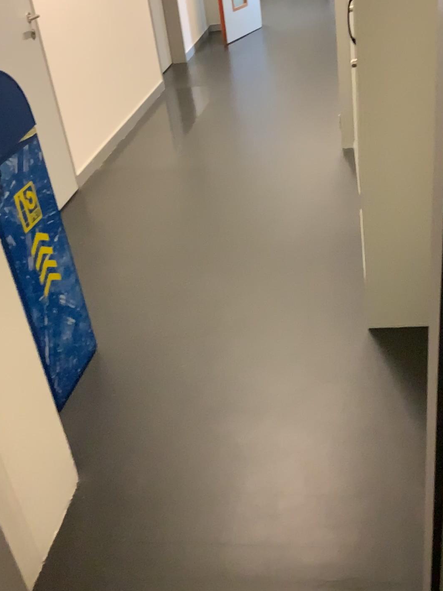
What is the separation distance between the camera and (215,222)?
346cm

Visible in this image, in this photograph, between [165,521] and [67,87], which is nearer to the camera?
[165,521]

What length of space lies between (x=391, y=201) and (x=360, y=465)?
87cm

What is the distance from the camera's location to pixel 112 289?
9.86 feet

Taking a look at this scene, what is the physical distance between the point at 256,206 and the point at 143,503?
2.01 m

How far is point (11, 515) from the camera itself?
5.23 feet

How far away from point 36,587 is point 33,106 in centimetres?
267

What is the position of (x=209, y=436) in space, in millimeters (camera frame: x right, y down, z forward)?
(-37, 438, 2102)

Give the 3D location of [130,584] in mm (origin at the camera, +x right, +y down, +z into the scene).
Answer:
(-222, 708, 1675)

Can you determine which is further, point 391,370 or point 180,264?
point 180,264

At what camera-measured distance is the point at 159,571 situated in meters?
1.70

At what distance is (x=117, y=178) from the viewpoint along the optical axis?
13.8 ft

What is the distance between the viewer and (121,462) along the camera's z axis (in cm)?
205

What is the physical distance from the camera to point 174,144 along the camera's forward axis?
15.2ft

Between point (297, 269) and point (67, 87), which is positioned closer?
point (297, 269)

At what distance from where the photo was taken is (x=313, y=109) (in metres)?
4.94

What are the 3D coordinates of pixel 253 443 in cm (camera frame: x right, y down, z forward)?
(10, 45, 205)

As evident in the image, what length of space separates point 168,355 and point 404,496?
1046 mm

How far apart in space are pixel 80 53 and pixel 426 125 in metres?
2.94

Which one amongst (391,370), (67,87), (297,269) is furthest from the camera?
(67,87)

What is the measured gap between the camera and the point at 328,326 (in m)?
2.54

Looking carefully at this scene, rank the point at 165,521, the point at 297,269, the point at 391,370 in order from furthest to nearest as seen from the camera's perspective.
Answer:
1. the point at 297,269
2. the point at 391,370
3. the point at 165,521

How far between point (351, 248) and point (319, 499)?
148 centimetres
